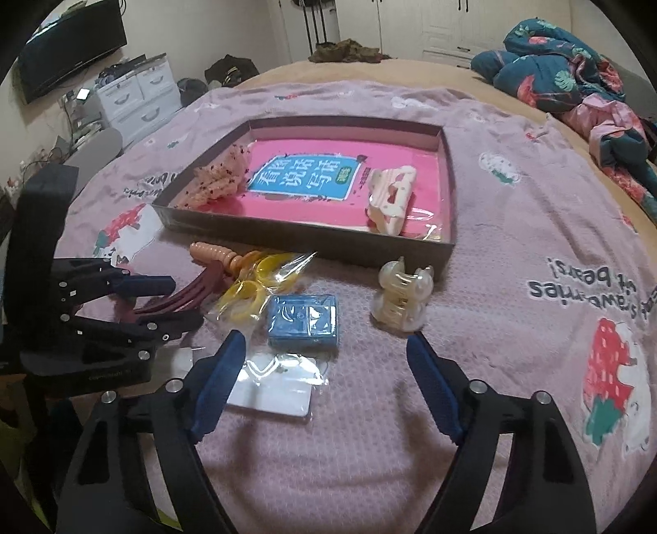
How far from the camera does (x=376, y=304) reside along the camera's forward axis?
0.533 ft

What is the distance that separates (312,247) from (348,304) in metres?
0.05

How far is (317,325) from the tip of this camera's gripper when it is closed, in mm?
19

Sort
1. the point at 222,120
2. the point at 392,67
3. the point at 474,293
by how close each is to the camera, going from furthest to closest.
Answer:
the point at 392,67 → the point at 222,120 → the point at 474,293

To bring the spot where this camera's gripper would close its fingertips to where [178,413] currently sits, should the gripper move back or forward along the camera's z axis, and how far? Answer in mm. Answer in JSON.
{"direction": "back", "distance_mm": 68}

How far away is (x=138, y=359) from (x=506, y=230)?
0.30m

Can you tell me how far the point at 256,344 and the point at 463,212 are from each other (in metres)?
0.21

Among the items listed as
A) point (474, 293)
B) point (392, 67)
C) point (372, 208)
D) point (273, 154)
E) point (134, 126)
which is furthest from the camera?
point (134, 126)

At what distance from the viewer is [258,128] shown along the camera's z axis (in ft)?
1.17

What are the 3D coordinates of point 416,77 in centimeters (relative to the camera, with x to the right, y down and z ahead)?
(33.4, -71.0, 68.2)

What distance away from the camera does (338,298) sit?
7.07 inches

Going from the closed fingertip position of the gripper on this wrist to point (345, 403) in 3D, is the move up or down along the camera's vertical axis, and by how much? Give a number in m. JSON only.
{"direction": "down", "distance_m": 0.041}

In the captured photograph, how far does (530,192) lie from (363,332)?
0.26 metres

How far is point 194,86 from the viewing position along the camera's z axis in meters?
1.26

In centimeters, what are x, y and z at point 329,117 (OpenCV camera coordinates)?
(0.5, -22.0, 31.6)

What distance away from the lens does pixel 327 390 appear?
138mm

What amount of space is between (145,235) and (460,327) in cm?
34.4

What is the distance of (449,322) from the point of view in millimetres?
153

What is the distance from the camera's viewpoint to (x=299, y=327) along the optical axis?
0.15 meters

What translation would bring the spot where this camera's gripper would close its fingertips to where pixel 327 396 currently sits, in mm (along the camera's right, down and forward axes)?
(0, 38, 7)

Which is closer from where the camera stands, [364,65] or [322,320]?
[322,320]

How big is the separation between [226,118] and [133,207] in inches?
11.33

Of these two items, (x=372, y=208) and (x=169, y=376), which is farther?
(x=372, y=208)

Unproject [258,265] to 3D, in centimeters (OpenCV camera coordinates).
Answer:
(-5.3, -0.4, 19.0)

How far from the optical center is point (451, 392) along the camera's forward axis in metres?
0.07

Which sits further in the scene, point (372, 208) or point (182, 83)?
point (182, 83)

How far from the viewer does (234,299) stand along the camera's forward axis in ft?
0.57
